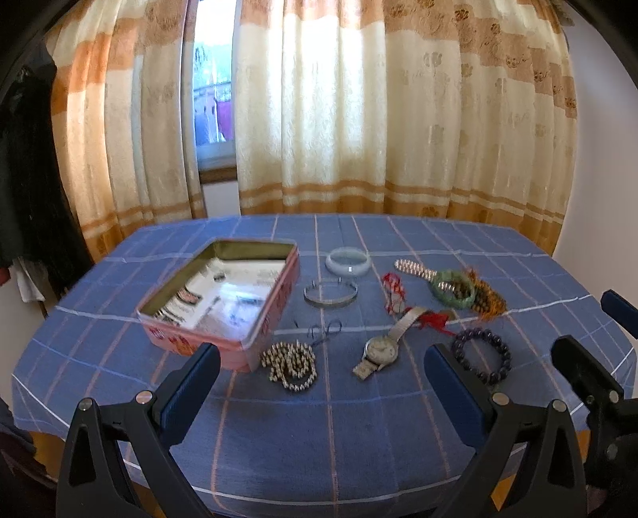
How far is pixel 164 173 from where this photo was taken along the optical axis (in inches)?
27.57

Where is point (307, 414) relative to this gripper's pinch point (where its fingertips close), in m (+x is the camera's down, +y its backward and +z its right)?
(0.082, -0.051, -0.011)

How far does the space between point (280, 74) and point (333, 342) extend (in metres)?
0.85

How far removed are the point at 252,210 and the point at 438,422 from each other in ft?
2.87

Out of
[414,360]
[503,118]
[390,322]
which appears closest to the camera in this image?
[414,360]

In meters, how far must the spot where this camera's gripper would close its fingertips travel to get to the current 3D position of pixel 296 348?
0.12

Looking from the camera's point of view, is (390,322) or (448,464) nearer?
(448,464)

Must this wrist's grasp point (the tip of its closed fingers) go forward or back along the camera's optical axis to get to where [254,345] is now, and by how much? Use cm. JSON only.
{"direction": "forward", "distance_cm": 8.2}

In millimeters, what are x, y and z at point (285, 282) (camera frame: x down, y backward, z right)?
(9, -299, -44)

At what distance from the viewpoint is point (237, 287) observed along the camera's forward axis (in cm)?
33.9

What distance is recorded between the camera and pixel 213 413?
174 mm

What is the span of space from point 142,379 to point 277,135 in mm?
848

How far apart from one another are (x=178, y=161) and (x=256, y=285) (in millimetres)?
693

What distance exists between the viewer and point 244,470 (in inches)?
5.22

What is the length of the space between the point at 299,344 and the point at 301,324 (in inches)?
1.70

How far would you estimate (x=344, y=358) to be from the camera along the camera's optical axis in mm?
236

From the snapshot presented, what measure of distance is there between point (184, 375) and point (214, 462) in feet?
0.42

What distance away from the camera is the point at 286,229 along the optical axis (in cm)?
51.3

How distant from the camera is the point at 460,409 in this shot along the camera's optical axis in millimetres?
69

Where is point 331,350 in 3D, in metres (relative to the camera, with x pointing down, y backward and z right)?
(0.078, -0.245, 0.011)

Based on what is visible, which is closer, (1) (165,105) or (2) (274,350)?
(2) (274,350)

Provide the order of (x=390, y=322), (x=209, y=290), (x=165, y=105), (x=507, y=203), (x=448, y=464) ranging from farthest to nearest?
(x=507, y=203) > (x=165, y=105) > (x=209, y=290) > (x=390, y=322) > (x=448, y=464)

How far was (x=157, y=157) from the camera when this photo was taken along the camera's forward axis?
663 millimetres

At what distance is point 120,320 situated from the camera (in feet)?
0.86

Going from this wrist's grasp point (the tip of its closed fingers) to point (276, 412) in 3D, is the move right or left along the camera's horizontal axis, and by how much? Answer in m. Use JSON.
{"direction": "left", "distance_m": 0.037}

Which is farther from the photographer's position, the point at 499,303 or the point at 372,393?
the point at 499,303

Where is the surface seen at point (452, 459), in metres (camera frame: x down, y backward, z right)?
(0.148, -0.133, 0.106)
